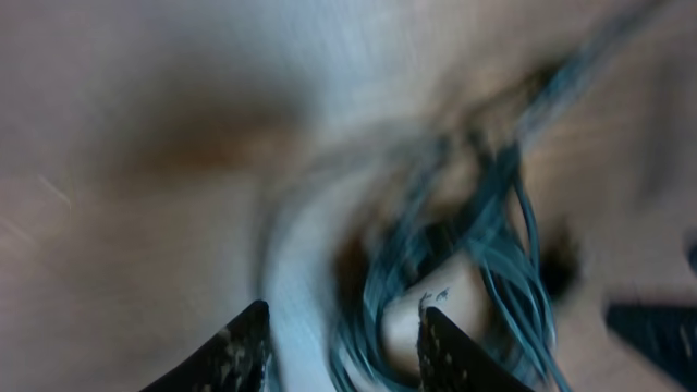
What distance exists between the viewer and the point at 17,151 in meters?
0.114

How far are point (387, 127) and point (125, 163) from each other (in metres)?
0.096

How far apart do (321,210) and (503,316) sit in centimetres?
10.4

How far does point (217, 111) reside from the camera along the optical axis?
4.89 inches

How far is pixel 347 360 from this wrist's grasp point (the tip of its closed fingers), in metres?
0.079

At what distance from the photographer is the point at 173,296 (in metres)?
0.140

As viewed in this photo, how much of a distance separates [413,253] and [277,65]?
0.093 m

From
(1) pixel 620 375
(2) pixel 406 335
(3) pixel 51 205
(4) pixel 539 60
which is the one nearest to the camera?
(3) pixel 51 205

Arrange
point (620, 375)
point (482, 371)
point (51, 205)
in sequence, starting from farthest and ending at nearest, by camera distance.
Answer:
1. point (620, 375)
2. point (51, 205)
3. point (482, 371)

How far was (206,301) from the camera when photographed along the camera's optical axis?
14.4 cm

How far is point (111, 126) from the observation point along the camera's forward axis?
0.118 meters

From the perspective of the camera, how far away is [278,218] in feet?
0.462

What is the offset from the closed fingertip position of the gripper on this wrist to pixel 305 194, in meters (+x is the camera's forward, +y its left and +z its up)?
(0.045, 0.016, 0.035)

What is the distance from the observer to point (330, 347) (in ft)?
0.533

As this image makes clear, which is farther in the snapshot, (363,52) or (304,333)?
(304,333)

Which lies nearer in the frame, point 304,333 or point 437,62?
point 437,62

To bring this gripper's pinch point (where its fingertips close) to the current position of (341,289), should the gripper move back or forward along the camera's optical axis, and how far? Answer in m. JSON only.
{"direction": "forward", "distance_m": 0.061}

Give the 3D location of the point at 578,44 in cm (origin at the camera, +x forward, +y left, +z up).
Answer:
(14.8, -9.7, 6.5)

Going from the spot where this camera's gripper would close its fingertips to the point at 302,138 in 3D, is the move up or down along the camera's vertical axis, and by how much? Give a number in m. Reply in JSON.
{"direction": "up", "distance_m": 0.056}

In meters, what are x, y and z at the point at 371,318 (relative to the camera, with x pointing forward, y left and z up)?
(0.156, -0.010, -0.054)

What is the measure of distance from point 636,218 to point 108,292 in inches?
9.87

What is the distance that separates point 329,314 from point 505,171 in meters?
0.102

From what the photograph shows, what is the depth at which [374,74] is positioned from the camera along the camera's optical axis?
0.436 ft

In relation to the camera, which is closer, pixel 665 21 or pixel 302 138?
pixel 302 138

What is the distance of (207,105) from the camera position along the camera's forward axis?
0.123m

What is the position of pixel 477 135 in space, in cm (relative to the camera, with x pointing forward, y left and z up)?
(15.0, -5.4, 2.6)

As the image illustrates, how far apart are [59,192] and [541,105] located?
0.623 ft
